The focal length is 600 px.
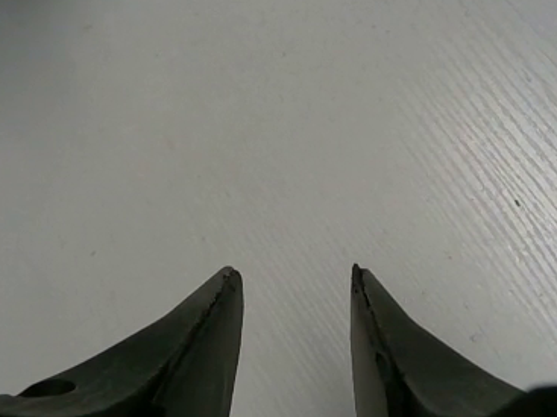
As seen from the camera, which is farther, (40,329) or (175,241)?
(40,329)

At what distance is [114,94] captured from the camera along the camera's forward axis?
37.0 centimetres

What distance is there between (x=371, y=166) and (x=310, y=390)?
11.7 centimetres

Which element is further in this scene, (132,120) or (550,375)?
(132,120)

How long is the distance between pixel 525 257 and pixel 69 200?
26.3cm

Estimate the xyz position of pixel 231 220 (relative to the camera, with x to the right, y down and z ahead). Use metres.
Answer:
(-0.025, 0.007, 0.326)

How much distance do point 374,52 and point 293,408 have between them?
0.188m

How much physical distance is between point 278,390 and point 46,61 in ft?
0.848

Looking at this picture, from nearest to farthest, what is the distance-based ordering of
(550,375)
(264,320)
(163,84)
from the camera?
(550,375), (264,320), (163,84)

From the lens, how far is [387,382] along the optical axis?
0.080 meters

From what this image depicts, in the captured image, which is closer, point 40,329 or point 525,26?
point 525,26

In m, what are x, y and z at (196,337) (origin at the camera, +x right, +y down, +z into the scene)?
(-0.014, 0.022, 0.100)

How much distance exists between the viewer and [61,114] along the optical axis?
1.257 ft

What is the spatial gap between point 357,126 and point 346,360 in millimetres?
119

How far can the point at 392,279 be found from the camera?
0.288 m

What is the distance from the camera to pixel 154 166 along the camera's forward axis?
35.1 cm

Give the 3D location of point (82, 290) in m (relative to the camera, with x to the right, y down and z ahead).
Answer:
(-0.114, 0.048, 0.354)

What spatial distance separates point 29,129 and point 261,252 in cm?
18.3

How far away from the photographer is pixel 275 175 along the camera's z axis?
321 mm

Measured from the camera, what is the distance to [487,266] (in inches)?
10.71

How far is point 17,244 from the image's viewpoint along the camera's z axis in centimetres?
37.8

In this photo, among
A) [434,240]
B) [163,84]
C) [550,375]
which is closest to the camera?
[550,375]

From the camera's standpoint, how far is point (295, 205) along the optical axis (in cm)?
31.4
